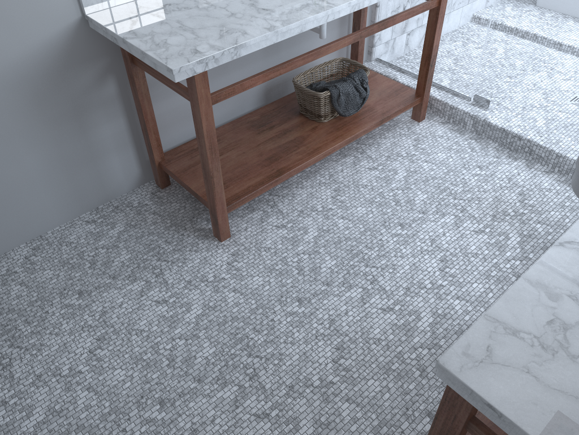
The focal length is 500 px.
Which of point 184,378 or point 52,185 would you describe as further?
point 52,185

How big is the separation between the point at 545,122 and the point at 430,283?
2698 mm

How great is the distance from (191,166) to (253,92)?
0.63 meters

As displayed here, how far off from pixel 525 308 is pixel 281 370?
3.19 ft

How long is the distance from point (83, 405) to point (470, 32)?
492 cm

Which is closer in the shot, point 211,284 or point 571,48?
point 211,284

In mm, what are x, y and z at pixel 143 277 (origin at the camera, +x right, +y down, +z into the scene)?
(-610, 250, 2102)

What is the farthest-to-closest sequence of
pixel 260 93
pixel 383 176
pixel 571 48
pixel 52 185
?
1. pixel 571 48
2. pixel 260 93
3. pixel 383 176
4. pixel 52 185

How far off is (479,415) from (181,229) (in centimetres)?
144

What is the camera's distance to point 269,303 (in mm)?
1987

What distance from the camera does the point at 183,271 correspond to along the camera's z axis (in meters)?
2.12

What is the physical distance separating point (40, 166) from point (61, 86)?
0.36 m

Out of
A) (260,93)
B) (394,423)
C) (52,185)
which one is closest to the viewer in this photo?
(394,423)

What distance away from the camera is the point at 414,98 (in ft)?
9.16

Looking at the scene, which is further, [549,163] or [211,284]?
[549,163]

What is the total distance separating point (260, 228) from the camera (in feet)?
7.55

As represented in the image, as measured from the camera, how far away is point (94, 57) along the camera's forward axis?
2.05 meters

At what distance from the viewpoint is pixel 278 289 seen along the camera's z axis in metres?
2.04

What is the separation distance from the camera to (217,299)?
201 cm

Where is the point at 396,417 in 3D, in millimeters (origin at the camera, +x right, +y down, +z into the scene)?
(351, 653, 1643)

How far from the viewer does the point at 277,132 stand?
8.44 ft

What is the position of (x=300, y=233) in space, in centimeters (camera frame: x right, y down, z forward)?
(5, 7, 227)

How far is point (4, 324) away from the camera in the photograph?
194 cm
